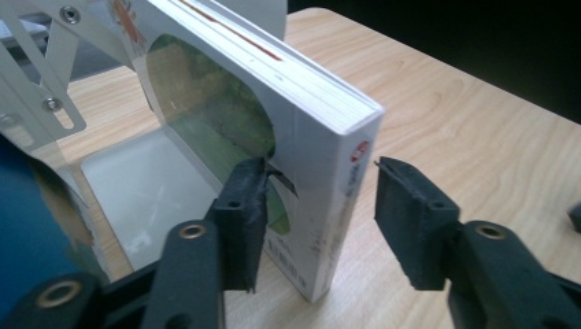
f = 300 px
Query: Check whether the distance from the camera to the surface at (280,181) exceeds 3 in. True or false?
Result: true
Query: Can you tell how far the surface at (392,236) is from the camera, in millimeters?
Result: Looks like 91 mm.
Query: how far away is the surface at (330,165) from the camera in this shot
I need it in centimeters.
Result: The depth is 7.3 cm.
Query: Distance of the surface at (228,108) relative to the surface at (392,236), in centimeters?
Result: Approximately 6.8 cm.
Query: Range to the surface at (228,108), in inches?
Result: 4.0 in, roughly.
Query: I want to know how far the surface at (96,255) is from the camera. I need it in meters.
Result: Somewhere near 0.162 m.
